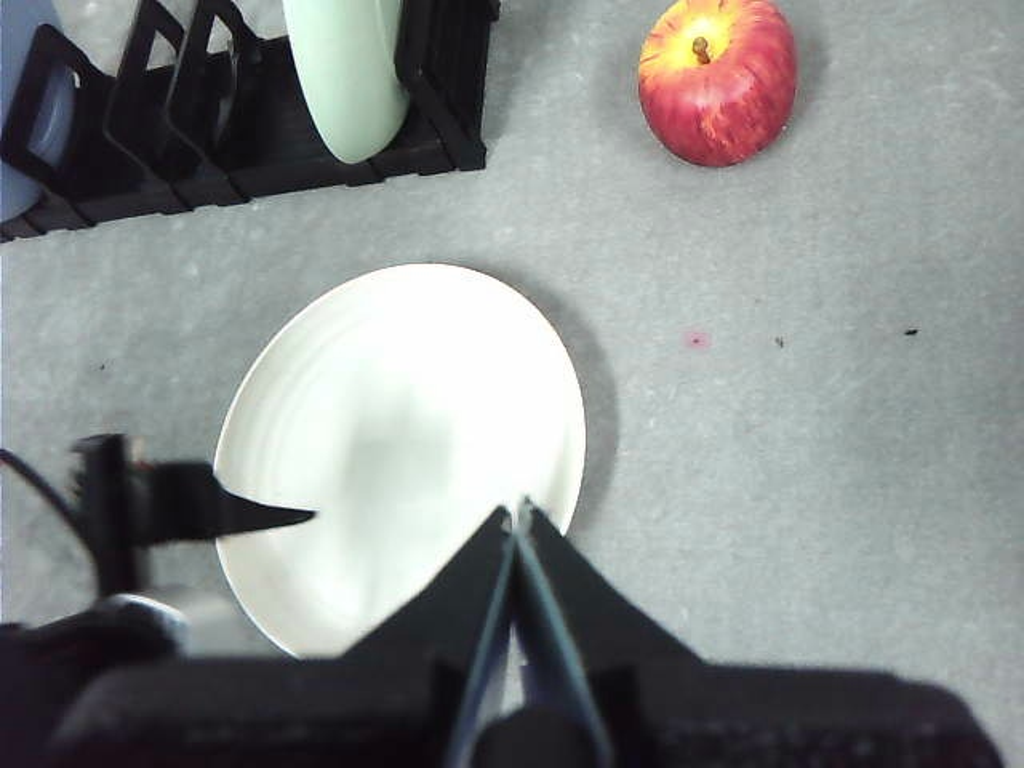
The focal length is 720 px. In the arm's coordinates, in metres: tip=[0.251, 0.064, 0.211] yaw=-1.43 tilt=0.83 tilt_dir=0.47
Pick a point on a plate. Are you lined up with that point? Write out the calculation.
Plate: at (402, 434)
Where the gripper would land if lowered vertically: (677, 619)
Gap right in the image ≈ -0.136 m
Gap up in the image ≈ 0.095 m
Image right, in the arm's axes = (cos(yaw), sin(yaw)) = (cos(-1.43), sin(-1.43)) = (0.140, -0.990)
Image up, in the arm's axes = (-sin(yaw), cos(yaw)) = (0.990, 0.140)
Move = gap right × image right + gap up × image up = -0.136 × (0.140, -0.990) + 0.095 × (0.990, 0.140) = (0.075, 0.148) m
Goal = tip + move = (0.251, 0.064) + (0.075, 0.148) = (0.326, 0.212) m
Length of the move = √(0.075² + 0.148²) = 0.166 m
Lined up (within 0.02 m)? 0.166 ≥ 0.02, so no
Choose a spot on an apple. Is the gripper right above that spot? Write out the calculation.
Apple: at (719, 77)
Where the gripper would land if lowered vertically: (677, 619)
Gap right in the image ≈ 0.044 m
Gap up in the image ≈ 0.216 m
Image right, in the arm's axes = (cos(yaw), sin(yaw)) = (cos(-1.43), sin(-1.43)) = (0.140, -0.990)
Image up, in the arm's axes = (-sin(yaw), cos(yaw)) = (0.990, 0.140)
Move = gap right × image right + gap up × image up = 0.044 × (0.140, -0.990) + 0.216 × (0.990, 0.140) = (0.220, -0.013) m
Goal = tip + move = (0.251, 0.064) + (0.220, -0.013) = (0.471, 0.051) m
Length of the move = √(0.220² + (-0.013)²) = 0.220 m
Lined up (within 0.02 m)? 0.220 ≥ 0.02, so no
